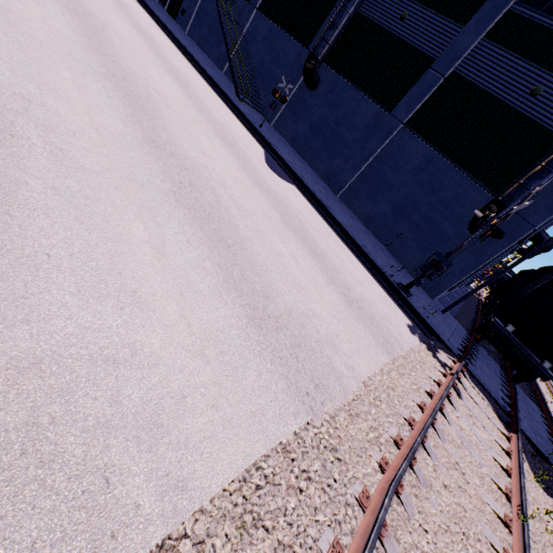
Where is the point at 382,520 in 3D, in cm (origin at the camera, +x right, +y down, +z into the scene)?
(116, 266, 302)

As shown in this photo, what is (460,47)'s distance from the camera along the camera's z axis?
1306cm

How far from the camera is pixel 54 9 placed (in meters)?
8.54

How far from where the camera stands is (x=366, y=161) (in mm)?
15812

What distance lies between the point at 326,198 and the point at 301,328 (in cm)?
1061

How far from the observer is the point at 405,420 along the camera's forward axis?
199 inches

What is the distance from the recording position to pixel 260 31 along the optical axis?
2088 centimetres

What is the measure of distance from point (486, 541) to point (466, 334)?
10.8m

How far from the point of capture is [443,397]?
6191 millimetres

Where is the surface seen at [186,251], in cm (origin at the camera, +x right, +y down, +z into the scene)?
(-150, -42, 461)

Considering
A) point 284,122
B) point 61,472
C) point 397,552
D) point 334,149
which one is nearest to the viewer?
point 61,472

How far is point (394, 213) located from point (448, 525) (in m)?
13.8

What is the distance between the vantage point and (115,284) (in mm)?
3324

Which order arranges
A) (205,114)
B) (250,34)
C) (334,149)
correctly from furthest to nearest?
(250,34) > (334,149) > (205,114)

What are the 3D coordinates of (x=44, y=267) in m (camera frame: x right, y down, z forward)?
(-2.45, -0.10, 2.93)

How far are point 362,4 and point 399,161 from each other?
983 cm

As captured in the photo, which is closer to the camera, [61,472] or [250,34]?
[61,472]

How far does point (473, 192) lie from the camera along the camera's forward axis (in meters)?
13.0

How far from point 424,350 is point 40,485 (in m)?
9.08

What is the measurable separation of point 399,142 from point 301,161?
225 inches

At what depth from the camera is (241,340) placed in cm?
401

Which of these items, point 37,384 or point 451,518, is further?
point 451,518

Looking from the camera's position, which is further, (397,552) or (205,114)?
(205,114)
